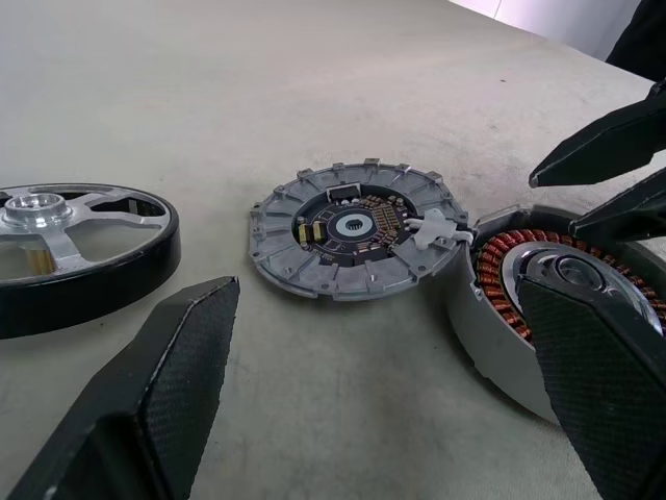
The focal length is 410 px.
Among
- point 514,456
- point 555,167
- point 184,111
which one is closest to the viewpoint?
point 514,456

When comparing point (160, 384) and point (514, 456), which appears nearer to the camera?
point (160, 384)

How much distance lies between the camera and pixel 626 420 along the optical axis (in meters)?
0.06

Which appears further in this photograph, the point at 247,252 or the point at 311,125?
the point at 311,125

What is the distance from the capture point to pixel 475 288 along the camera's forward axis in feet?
0.40

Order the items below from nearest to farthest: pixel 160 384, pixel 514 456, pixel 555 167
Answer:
pixel 160 384 → pixel 514 456 → pixel 555 167

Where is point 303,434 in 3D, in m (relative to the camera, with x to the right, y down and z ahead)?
(-0.008, 0.047, 0.105)

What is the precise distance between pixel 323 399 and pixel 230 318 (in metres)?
0.04

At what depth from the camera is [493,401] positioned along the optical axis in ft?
0.39

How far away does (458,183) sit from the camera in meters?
0.21

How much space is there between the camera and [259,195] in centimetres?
18.3

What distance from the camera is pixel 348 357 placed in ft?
0.41

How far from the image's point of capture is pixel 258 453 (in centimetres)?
10.0

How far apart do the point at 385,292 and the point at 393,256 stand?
1.5cm

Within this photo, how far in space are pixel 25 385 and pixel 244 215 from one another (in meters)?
0.09

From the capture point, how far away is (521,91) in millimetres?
330

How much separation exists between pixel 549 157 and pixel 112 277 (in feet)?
0.50

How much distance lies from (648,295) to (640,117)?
6.0cm

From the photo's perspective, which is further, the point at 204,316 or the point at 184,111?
the point at 184,111

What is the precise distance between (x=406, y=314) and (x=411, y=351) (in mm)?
15

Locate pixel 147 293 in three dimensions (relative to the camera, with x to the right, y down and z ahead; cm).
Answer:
(-5.4, 1.2, 12.0)

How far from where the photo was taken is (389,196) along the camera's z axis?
6.55 inches

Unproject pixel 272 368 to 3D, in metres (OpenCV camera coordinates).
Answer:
(-0.018, 0.033, 0.118)
